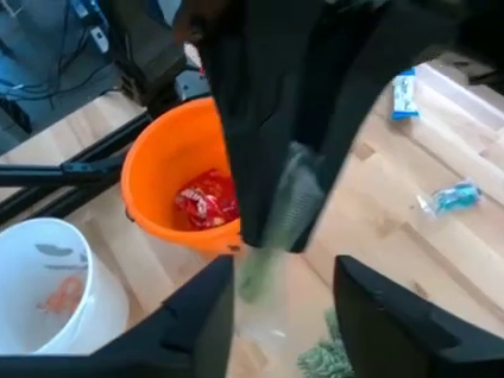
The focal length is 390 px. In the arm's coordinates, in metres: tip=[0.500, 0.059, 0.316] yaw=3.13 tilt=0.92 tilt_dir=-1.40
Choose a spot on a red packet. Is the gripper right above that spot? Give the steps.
Red packet: pixel (205, 197)
Going straight down, the gripper lands at: (336, 377)
Gap right in the picture ≈ -0.125 m
Gap up in the picture ≈ 0.188 m
Picture right, in the arm's axes = (cos(yaw), sin(yaw)) = (cos(3.13), sin(3.13)) = (-1.000, 0.012)
Picture up, in the arm's axes = (-sin(yaw), cos(yaw)) = (-0.012, -1.000)
Move = gap right × picture right + gap up × picture up = -0.125 × (-1.000, 0.012) + 0.188 × (-0.012, -1.000) = (0.123, -0.190) m
Target = tip + move = (0.500, 0.059) + (0.123, -0.190) = (0.623, -0.131) m
Distance to move = √(0.123² + (-0.190)²) = 0.226 m
Lined up (within 0.02 m)? 0.226 ≥ 0.02, so no
